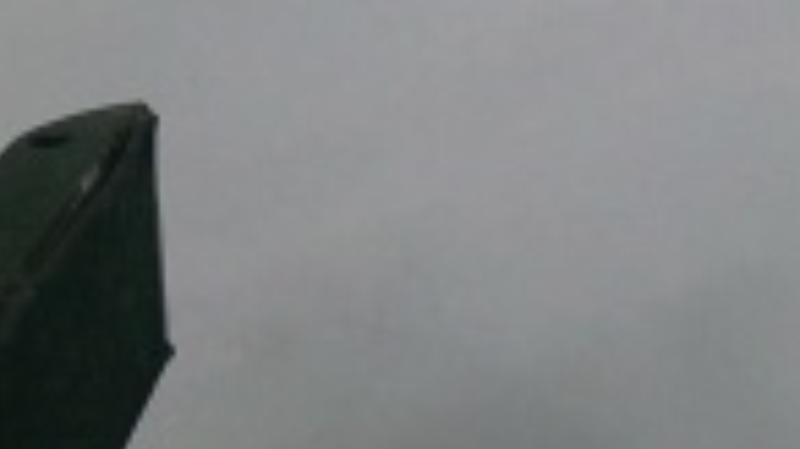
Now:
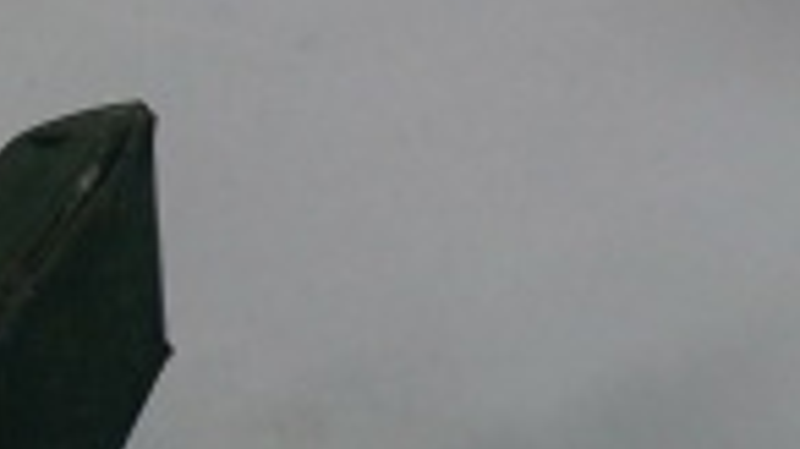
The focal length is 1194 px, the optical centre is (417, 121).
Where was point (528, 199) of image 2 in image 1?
[526, 100]
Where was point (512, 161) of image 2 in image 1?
[510, 58]
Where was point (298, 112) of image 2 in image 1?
[281, 8]
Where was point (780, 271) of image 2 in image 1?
out of view
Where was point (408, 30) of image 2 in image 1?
out of view
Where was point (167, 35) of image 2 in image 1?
out of view
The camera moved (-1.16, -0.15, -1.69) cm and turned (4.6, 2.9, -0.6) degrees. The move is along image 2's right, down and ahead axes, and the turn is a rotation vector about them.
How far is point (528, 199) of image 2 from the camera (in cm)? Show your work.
Match in image 1: (526, 100)
Lens distortion: small
Corrected for the turn = (526, 100) rotated by (-4.6, -2.9, 0.6) degrees = (465, 197)
Disparity in x = 465 − 528 = -63 px
Pixels from centre = 465 − 417 = 48 px
Depth = (focal length × move right − pixels from centre × move ahead) ÷ disparity = (1194 × (-1.16) − 48 × (-1.69)) ÷ (-63) = (-1385.04 − (-81.12)) ÷ (-63) = -1303.92 ÷ (-63) = 20.7 cm
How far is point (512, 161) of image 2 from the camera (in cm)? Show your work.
Match in image 1: (510, 58)
Lens distortion: small
Corrected for the turn = (510, 58) rotated by (-4.6, -2.9, 0.6) degrees = (449, 155)
Disparity in x = 449 − 512 = -63 px
Pixels from centre = 449 − 417 = 32 px
Depth = (focal length × move right − pixels from centre × move ahead) ÷ disparity = (1194 × (-1.16) − 32 × (-1.69)) ÷ (-63) = (-1385.04 − (-54.08)) ÷ (-63) = -1330.96 ÷ (-63) = 21.1 cm
